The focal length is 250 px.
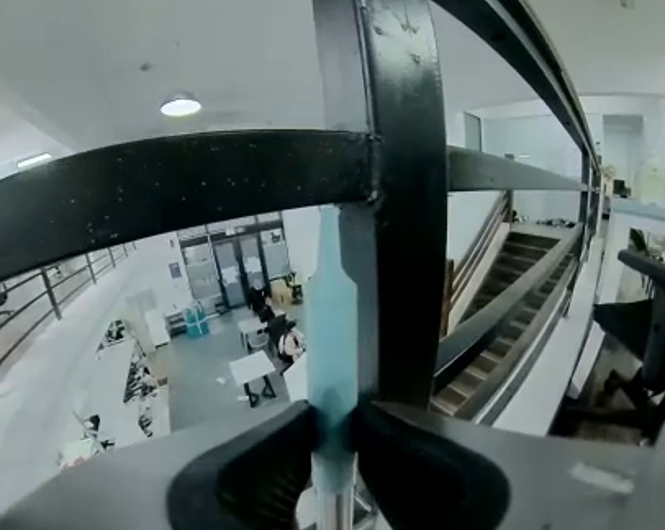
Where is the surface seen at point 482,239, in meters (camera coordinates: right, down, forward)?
(2.235, -0.402, 3.393)

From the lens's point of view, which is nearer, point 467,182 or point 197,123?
point 467,182

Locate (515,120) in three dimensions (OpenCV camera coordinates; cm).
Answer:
(399.8, -325.0, 436.5)

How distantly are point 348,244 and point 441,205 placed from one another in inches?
2.37

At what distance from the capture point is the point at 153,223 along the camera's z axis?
2.87 inches

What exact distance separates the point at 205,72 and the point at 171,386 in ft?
19.98

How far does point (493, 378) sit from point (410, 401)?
35.0 cm

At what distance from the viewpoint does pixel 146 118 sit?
367.7cm

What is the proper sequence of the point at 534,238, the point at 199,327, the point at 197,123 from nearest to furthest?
the point at 534,238 → the point at 197,123 → the point at 199,327

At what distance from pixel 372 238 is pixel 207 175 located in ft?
0.26

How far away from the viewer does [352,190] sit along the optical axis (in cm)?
11.1

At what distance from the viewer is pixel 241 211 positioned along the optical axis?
0.09 metres

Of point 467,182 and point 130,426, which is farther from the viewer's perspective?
point 130,426

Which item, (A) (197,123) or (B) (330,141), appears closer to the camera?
(B) (330,141)

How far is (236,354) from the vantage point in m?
5.43

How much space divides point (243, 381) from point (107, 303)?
247.0 centimetres

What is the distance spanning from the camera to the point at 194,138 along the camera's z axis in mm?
73

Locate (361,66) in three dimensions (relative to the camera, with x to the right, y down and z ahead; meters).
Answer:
(0.013, -0.091, 0.097)

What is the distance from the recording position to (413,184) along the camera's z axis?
121 mm

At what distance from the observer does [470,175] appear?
17.2cm

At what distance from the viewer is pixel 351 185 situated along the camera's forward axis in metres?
0.11

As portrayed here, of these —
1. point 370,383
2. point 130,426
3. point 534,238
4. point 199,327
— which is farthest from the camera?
point 199,327

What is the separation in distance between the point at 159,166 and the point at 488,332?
1.022ft
